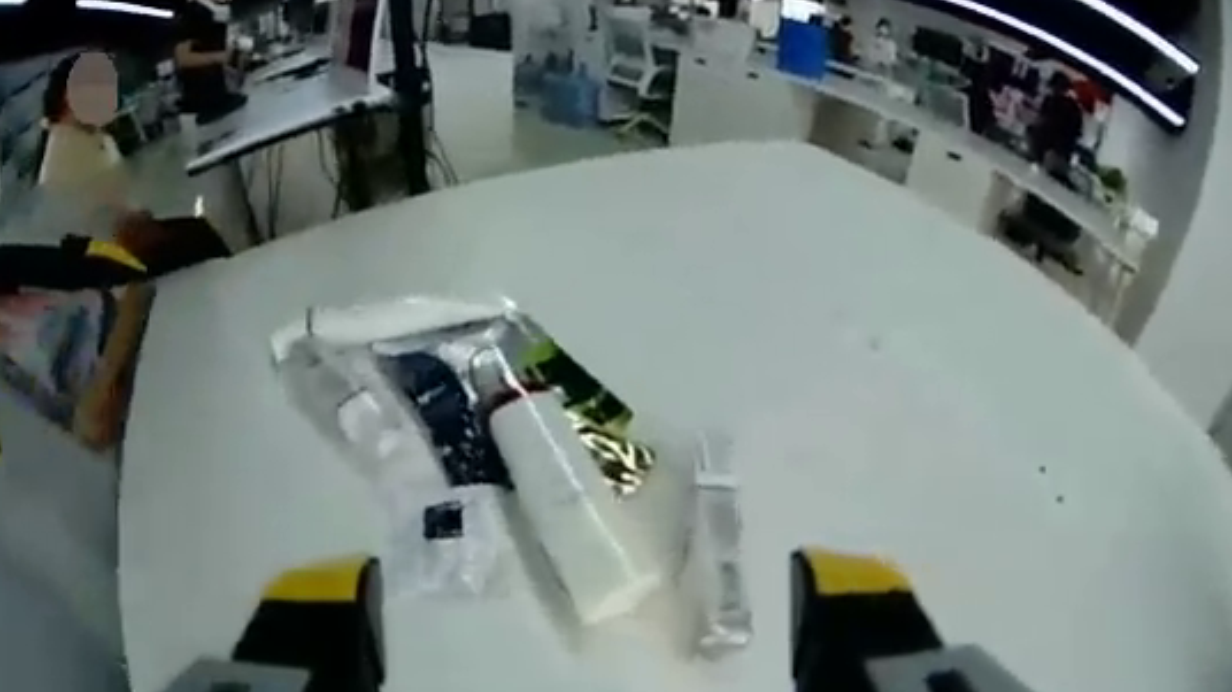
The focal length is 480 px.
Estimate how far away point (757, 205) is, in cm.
58.3
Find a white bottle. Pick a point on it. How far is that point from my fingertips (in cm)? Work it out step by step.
Where the fingertips would meet: at (627, 540), depth ≈ 12.8 cm
White bottle: at (603, 564), depth ≈ 18.6 cm
Ahead = object depth - fingertip depth = 18.6 - 12.8 = 5.8 cm
Right of the fingertips ≈ -0.5 cm
Down from the fingertips ≈ 3.7 cm
Total distance = √(ahead² + right² + down²) = √(5.8² + (-0.5)² + 3.7²) = 6.9 cm
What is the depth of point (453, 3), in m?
4.038
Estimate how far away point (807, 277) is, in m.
0.450
